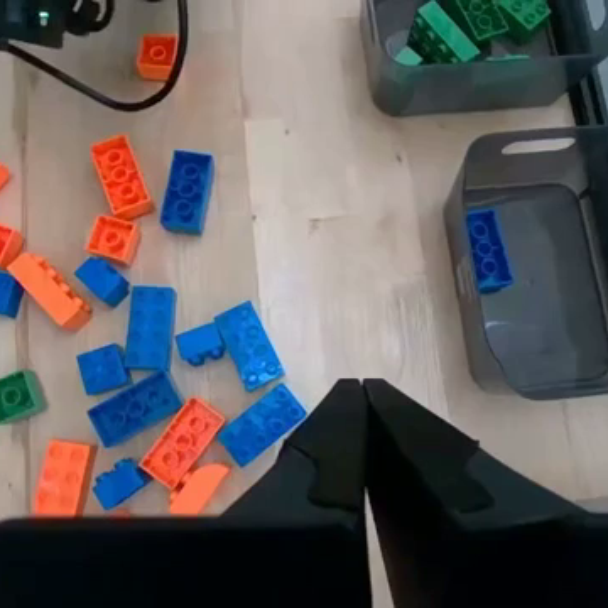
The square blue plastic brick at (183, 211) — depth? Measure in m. 0.445 m.
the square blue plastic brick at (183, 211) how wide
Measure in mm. 34 mm.
